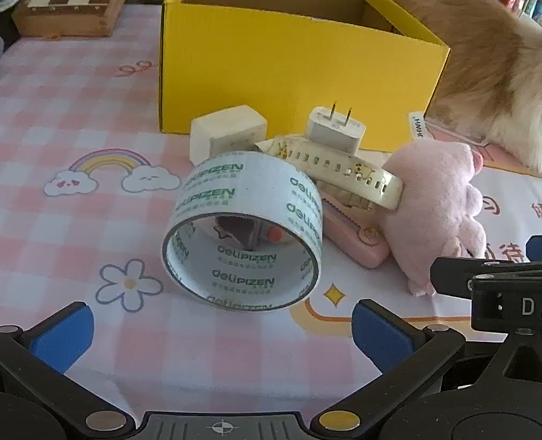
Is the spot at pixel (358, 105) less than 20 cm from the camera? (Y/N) N
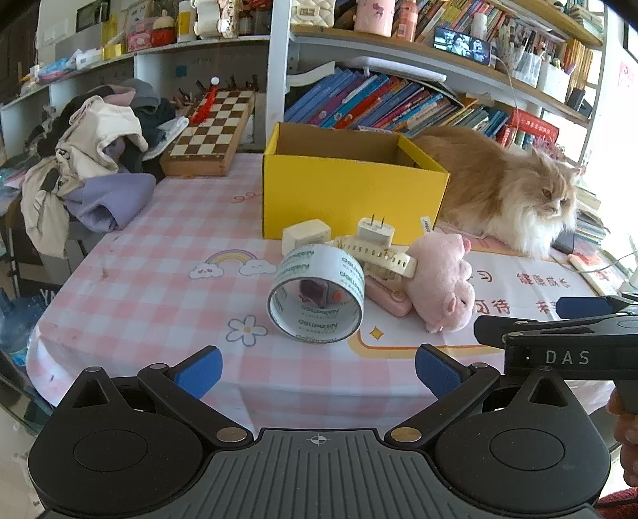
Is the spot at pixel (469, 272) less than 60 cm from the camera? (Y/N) Y
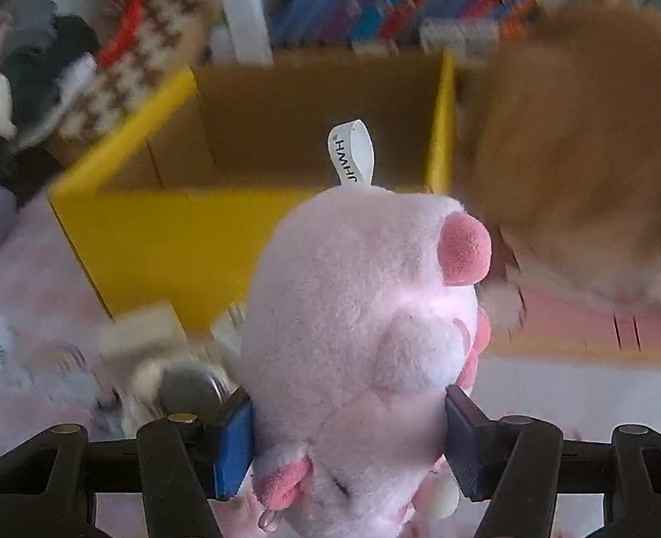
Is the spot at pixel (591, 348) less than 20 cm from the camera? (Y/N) N
